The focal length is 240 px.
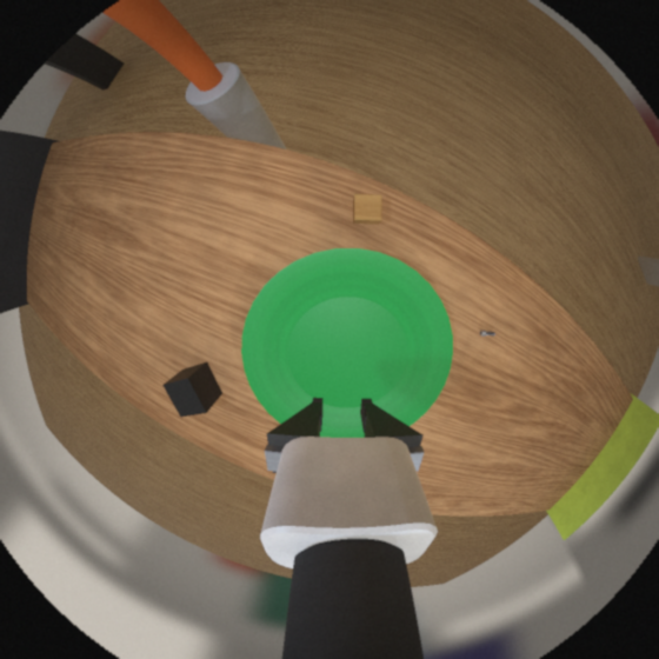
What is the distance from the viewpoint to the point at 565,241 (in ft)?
3.207

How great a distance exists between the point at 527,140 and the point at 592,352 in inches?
59.94

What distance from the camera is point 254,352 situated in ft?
0.971

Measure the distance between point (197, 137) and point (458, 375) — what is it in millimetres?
510

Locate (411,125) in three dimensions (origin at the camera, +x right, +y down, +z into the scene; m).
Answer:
(0.427, -1.067, 0.900)

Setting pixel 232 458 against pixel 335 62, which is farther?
pixel 335 62

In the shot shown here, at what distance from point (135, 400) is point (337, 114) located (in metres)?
1.434

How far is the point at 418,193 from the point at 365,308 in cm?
105.2

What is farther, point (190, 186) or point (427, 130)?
point (427, 130)

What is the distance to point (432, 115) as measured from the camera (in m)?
0.866

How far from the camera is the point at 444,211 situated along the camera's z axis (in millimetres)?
1029

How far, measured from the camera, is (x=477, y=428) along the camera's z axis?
33.5 cm

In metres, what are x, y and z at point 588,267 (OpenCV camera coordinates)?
(1.896, -0.452, 0.994)

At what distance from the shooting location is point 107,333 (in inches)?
12.88

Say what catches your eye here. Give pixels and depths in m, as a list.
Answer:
- plate (347, 339): 0.298 m
- cube (367, 208): 0.230 m

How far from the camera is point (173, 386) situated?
278 mm

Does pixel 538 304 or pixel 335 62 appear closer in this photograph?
pixel 538 304

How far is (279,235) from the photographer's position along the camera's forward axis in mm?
271
